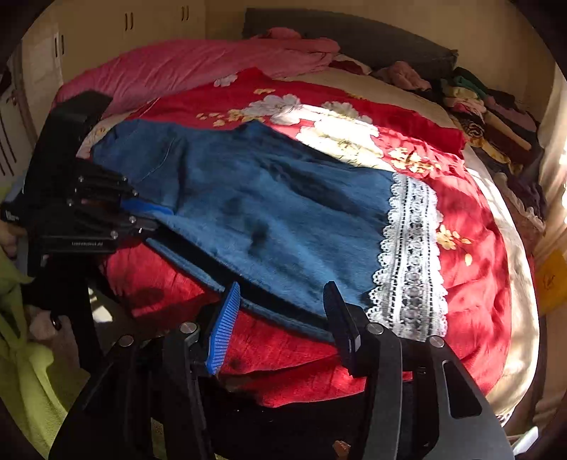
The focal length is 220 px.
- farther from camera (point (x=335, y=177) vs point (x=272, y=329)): point (x=335, y=177)
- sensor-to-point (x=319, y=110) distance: 0.422 m
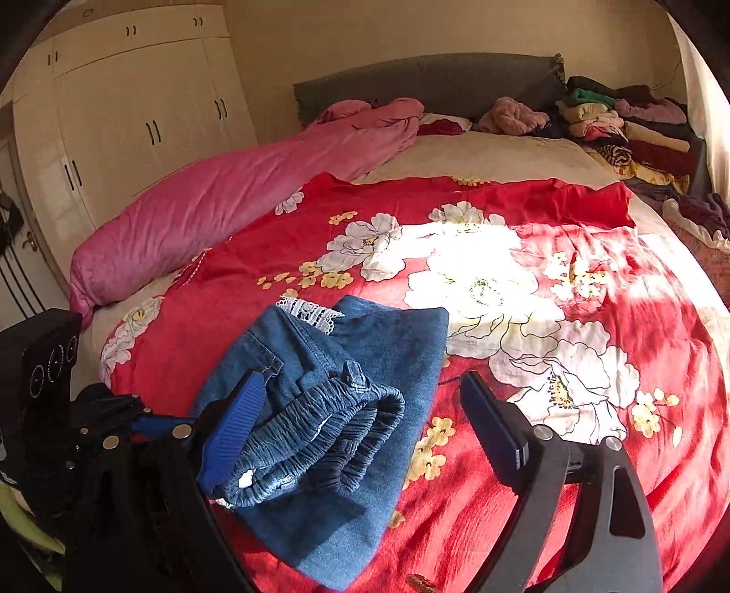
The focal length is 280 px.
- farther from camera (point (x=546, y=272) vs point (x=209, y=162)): point (x=209, y=162)
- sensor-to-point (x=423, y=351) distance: 0.216 m
